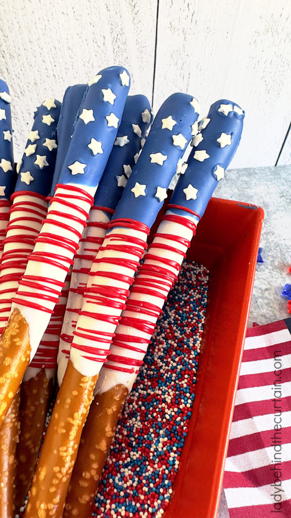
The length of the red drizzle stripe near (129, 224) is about 15 mm.
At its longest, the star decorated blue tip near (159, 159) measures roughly 51 mm.
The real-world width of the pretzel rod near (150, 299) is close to 13 mm.
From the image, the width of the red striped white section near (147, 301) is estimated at 13 mm.
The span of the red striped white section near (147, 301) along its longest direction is 73 mm.
